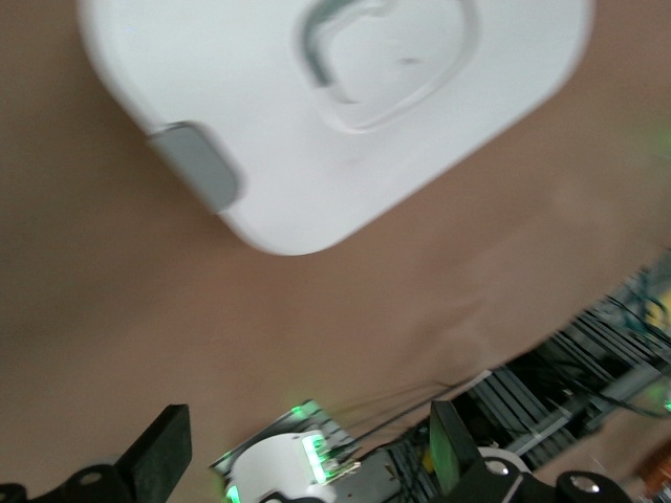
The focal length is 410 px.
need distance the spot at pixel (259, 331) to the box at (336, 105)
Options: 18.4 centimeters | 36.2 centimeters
36.2 centimeters

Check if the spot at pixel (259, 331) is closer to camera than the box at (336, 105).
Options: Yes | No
No

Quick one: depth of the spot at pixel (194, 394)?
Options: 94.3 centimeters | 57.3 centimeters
57.3 centimeters

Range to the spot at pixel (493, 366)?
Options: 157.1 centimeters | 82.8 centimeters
82.8 centimeters

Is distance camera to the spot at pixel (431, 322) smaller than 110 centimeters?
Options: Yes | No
Yes

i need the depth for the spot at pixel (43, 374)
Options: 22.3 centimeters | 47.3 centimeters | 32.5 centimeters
47.3 centimeters

